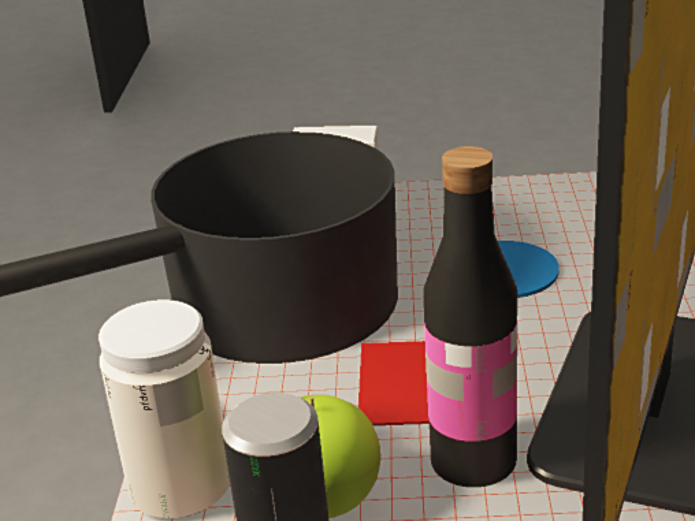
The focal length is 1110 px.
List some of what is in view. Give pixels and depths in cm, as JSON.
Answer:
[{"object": "bottle", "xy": [471, 332], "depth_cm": 68.6}, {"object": "can", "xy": [279, 492], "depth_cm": 60.7}, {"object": "monitor", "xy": [650, 244], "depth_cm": 51.7}, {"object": "pot", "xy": [255, 278], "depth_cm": 85.0}]

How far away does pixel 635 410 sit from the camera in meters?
0.552

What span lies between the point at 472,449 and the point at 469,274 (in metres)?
0.130

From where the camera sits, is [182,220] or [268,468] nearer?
[268,468]

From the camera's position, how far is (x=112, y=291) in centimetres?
285.0

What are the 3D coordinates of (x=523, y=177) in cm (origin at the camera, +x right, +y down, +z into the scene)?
(18.3, -8.7, 114.9)

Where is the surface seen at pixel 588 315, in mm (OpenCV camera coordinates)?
(197, 45, 900)

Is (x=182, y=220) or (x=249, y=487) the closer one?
(x=249, y=487)

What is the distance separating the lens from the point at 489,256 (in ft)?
2.219

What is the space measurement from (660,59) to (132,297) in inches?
96.80

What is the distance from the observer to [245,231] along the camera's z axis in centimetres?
103.9

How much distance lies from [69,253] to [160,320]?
0.422 feet

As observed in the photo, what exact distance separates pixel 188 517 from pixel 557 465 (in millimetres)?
249

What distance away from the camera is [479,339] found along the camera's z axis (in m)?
0.689

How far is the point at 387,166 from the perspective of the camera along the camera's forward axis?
3.063 ft

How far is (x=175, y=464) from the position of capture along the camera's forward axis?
2.351 ft

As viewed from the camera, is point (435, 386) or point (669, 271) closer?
point (669, 271)

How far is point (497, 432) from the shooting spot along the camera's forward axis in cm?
73.0
